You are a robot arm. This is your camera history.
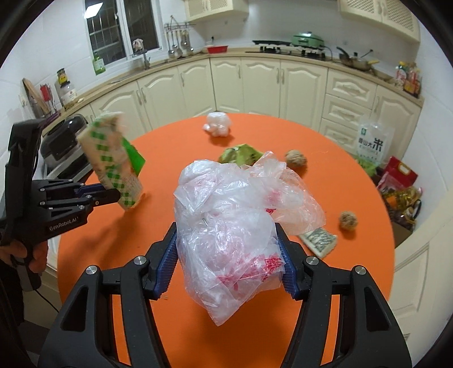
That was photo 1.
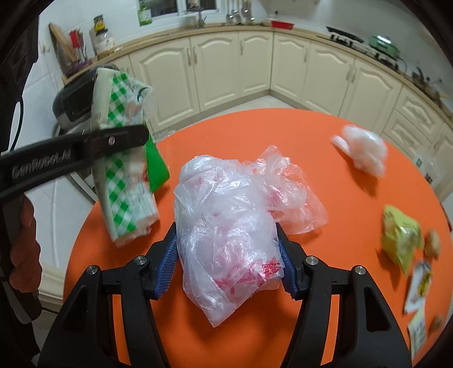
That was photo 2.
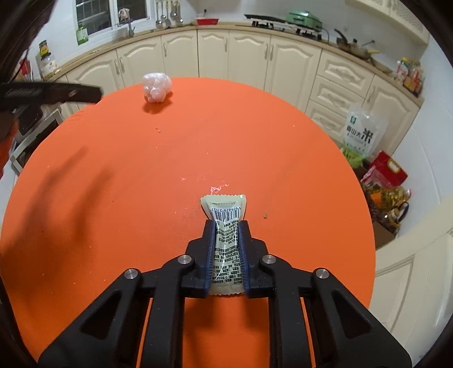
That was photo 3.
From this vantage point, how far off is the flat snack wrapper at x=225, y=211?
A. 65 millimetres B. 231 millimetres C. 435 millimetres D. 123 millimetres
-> D. 123 millimetres
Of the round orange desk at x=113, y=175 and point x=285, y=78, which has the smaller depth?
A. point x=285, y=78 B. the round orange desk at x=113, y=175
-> B. the round orange desk at x=113, y=175
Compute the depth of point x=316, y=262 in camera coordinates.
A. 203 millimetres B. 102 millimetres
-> B. 102 millimetres
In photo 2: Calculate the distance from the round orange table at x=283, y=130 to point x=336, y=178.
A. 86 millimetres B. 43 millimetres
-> A. 86 millimetres
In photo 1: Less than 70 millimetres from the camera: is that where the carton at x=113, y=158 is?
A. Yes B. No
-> B. No
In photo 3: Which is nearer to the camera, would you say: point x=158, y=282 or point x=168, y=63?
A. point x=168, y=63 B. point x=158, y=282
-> B. point x=158, y=282
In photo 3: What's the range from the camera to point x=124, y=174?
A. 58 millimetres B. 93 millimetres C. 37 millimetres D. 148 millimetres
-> D. 148 millimetres
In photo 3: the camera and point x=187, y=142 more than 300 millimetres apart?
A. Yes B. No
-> B. No
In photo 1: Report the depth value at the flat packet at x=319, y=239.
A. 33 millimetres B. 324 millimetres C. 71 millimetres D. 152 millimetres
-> D. 152 millimetres
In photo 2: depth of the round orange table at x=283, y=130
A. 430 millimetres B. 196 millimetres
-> B. 196 millimetres
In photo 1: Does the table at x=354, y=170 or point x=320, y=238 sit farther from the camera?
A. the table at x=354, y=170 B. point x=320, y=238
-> A. the table at x=354, y=170
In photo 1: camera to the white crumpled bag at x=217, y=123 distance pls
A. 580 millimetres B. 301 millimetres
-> B. 301 millimetres
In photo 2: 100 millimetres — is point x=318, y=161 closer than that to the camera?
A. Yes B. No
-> B. No
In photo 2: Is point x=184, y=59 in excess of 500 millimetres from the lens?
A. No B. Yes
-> B. Yes
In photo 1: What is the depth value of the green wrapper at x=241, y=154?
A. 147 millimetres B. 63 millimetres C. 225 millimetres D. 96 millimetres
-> C. 225 millimetres
